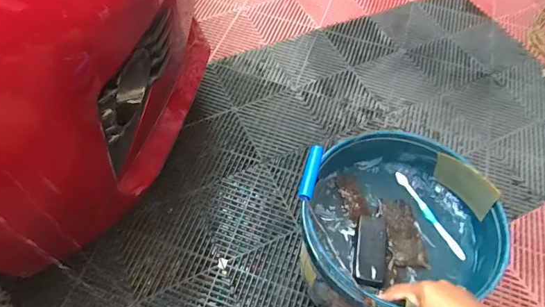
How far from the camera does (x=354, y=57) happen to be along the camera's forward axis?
1.278 m

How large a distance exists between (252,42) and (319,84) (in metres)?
0.280

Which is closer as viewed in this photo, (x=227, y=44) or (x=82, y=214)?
(x=82, y=214)

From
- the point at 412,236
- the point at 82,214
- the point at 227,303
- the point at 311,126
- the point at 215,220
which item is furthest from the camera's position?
the point at 311,126

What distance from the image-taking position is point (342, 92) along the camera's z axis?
1.196m

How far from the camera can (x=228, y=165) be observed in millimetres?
1019

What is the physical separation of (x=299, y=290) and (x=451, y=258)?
0.339 m

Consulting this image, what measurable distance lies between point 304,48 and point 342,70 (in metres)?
0.147

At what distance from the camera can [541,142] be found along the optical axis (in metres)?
1.190

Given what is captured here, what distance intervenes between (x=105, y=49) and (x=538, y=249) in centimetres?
107.4

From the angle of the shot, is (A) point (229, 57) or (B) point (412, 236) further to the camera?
(A) point (229, 57)

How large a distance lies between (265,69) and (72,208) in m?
0.771

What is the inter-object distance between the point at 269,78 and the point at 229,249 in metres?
0.554

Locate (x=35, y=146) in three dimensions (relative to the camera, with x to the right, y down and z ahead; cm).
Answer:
(-33.7, -1.0, 53.6)

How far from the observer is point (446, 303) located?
0.470m

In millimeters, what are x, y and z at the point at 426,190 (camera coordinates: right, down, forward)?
(289, 69, 738)

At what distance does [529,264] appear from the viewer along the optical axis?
0.954m

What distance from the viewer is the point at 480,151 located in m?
1.108

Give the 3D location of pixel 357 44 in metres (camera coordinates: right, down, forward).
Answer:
(0.288, -0.372, 1.316)

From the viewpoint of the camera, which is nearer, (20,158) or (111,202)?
(20,158)

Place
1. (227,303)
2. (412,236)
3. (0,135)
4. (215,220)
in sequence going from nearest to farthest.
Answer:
(0,135)
(412,236)
(227,303)
(215,220)

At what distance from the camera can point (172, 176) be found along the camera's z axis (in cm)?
98.5

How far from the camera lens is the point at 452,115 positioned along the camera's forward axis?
117.8 cm
